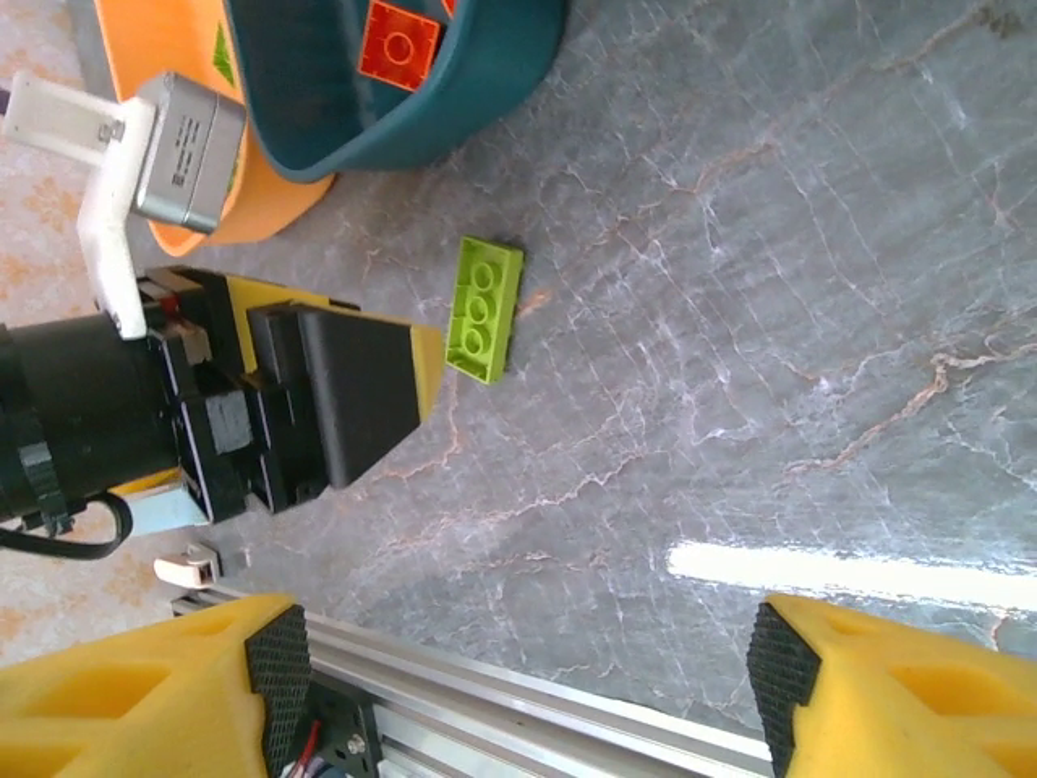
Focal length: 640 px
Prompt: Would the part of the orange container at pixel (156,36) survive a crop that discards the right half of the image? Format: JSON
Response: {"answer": "yes"}

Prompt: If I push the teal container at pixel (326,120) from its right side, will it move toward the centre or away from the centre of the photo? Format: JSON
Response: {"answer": "away from the centre"}

